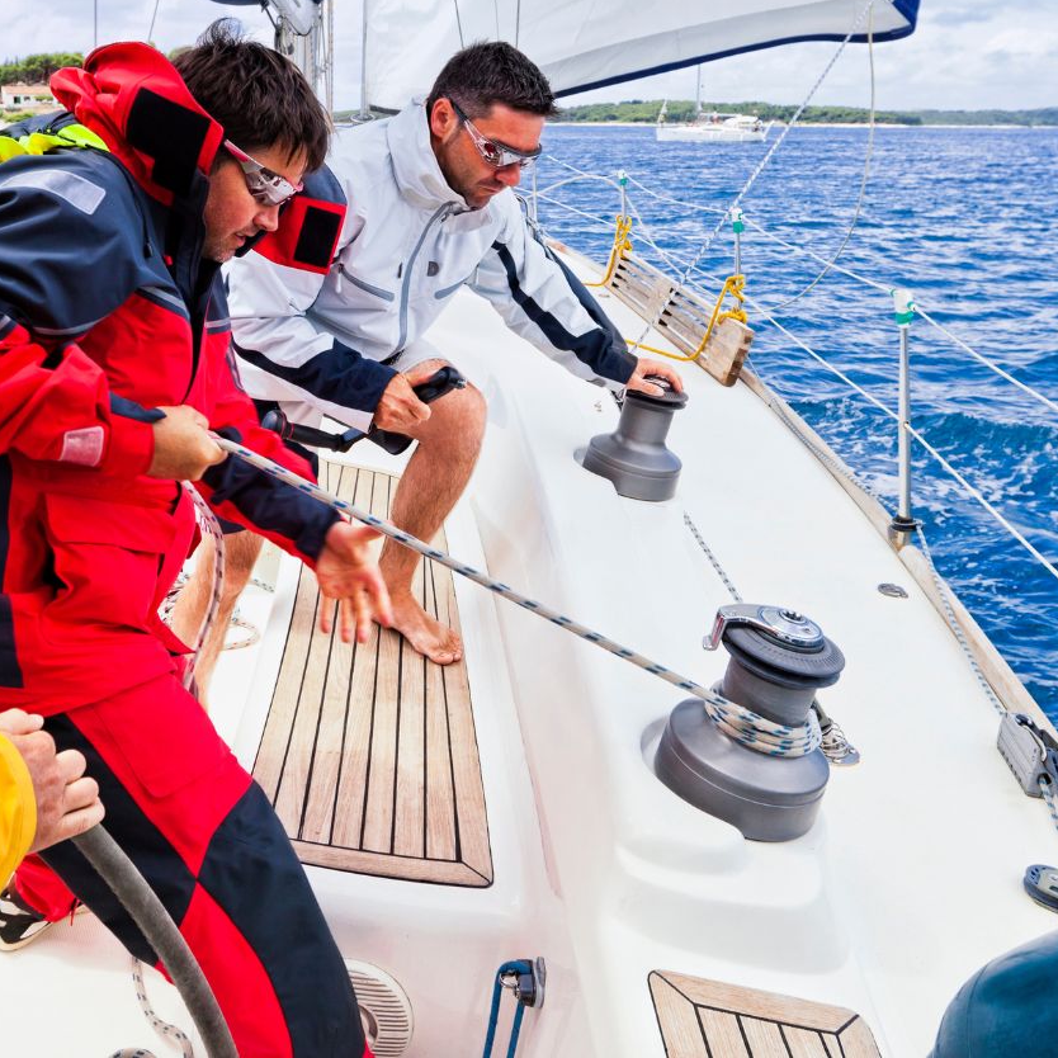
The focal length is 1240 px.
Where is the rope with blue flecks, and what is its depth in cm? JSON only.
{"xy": [563, 622], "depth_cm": 133.3}
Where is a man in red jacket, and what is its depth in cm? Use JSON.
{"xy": [99, 497], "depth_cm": 131.3}
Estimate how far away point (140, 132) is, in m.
1.350
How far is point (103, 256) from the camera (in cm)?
125.9
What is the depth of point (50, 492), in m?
1.277
